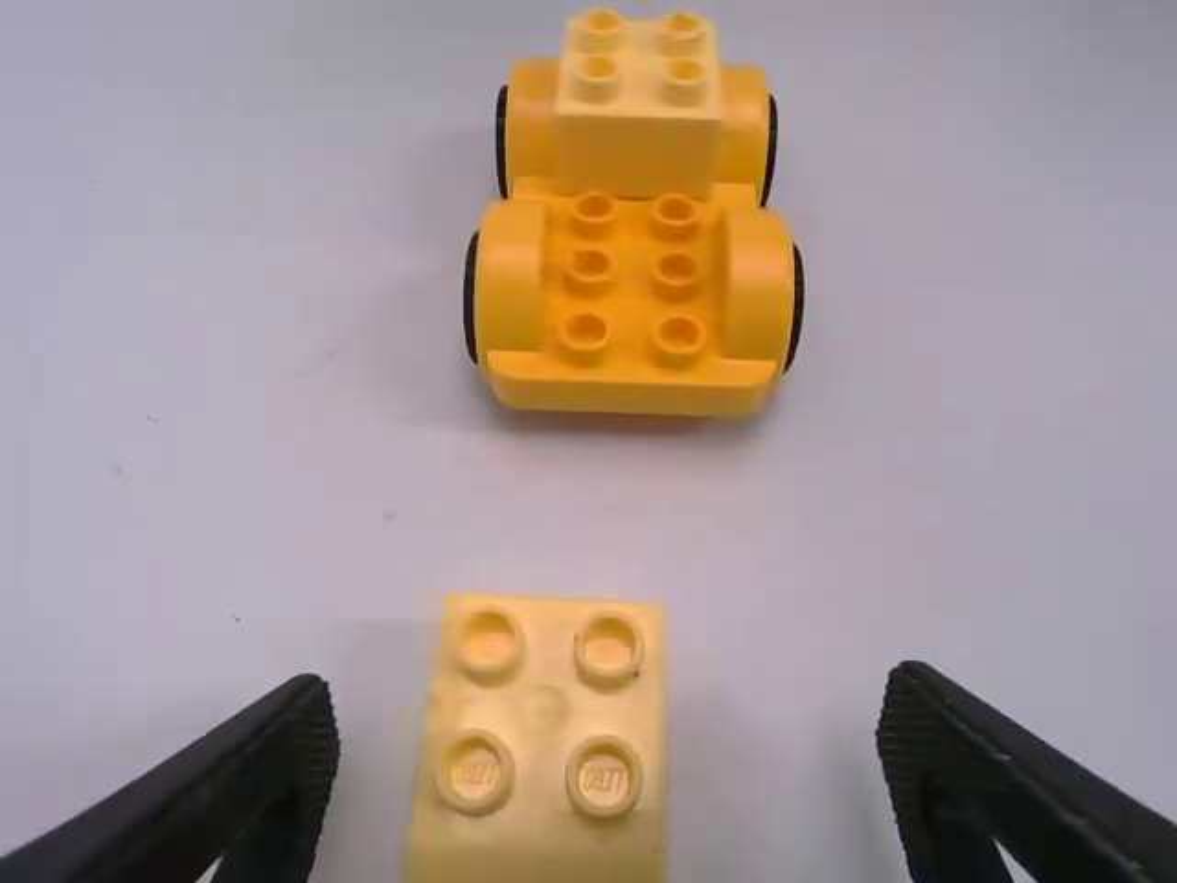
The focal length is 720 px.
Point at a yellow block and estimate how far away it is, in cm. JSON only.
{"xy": [539, 753], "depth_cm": 9.1}
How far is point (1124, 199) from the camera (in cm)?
18.6
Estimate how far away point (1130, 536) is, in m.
0.134
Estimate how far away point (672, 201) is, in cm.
14.1
